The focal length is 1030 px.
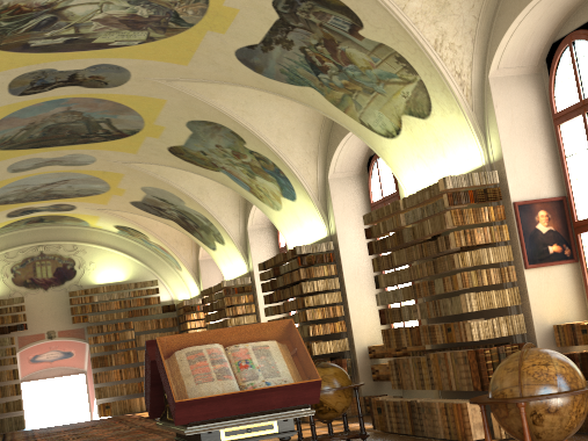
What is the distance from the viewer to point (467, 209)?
50.1 ft

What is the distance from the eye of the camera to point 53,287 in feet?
126

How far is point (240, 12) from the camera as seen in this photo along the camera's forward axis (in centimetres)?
1653

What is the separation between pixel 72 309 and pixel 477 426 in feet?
83.3

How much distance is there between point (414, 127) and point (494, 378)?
26.5ft

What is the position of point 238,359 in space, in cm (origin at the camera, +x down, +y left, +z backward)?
(118, 47, -872)

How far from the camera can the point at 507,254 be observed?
1532 centimetres

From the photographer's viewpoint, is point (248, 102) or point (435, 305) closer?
point (435, 305)

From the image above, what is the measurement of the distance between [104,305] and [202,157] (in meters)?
14.3

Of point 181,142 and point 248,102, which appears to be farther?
point 181,142

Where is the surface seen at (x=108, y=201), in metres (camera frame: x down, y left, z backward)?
(-0.63, 6.14, -33.69)

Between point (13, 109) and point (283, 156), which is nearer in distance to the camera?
point (13, 109)

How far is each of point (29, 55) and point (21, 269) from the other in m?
21.6

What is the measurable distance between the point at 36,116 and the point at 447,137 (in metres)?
10.0

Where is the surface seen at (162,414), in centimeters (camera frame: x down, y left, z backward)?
(183, 123, -961)

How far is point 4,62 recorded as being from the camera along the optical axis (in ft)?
58.9

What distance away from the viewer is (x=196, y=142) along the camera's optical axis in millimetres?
24474

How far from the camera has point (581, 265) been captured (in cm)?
1543

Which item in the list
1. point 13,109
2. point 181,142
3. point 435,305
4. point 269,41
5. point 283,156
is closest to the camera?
point 435,305

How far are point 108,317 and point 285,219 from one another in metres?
14.7

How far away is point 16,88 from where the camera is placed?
19.9 meters

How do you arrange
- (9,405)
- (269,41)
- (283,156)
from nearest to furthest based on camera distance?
(269,41), (283,156), (9,405)

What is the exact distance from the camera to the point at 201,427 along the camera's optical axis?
8.38 metres
